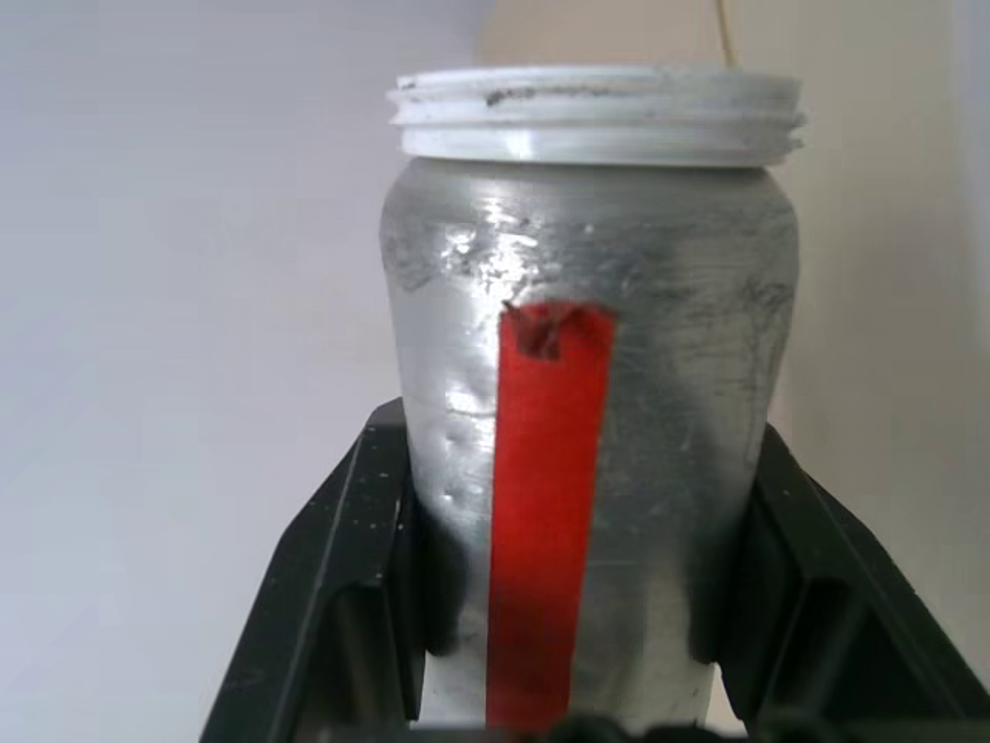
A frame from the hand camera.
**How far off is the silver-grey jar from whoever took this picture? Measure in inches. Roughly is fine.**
It's roughly 2 inches from the lens.

